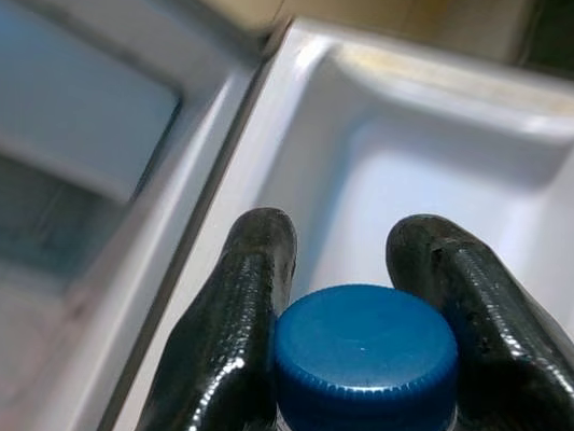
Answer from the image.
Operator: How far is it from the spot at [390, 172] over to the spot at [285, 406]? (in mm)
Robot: 170
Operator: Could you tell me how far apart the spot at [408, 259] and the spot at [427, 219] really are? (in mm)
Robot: 10
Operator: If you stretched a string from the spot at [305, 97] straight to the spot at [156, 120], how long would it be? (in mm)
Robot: 198
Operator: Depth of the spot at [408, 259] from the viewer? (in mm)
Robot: 87
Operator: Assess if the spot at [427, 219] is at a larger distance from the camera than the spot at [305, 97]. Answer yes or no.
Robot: no
